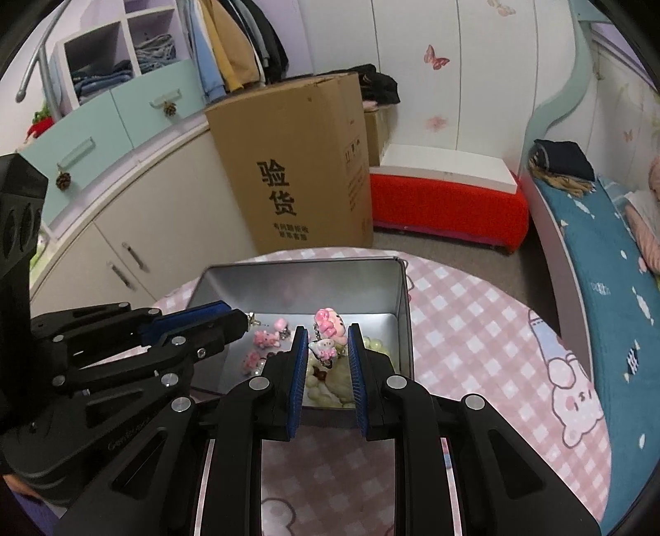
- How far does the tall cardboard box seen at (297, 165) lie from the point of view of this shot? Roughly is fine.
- 72 cm
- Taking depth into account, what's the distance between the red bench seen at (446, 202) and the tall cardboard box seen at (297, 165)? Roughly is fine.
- 67 cm
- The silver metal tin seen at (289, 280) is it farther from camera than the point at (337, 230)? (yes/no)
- no
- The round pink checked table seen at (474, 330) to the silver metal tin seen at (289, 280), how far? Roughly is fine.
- 15 cm
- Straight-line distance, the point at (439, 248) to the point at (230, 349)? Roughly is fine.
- 119 cm
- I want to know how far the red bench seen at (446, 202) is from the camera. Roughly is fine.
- 100 cm
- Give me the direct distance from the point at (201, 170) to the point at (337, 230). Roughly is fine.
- 53 cm
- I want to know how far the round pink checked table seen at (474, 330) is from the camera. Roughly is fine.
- 18 cm
